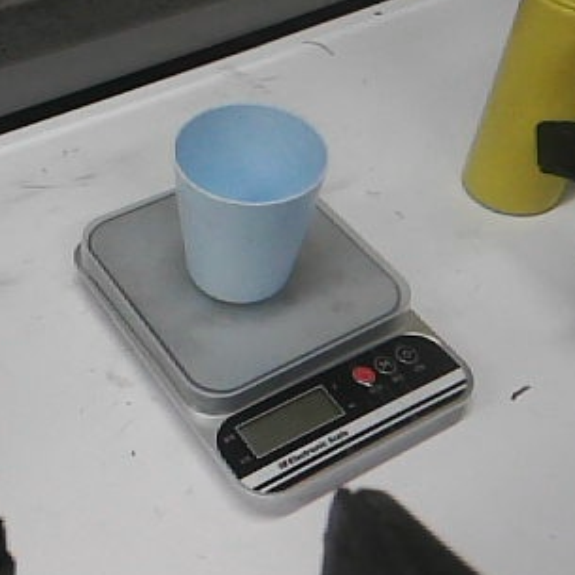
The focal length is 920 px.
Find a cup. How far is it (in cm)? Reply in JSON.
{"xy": [249, 159], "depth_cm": 48.2}
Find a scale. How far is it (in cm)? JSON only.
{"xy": [304, 385], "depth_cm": 47.6}
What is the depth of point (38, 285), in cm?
55.0
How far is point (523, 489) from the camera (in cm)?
46.6
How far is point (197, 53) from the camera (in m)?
0.698
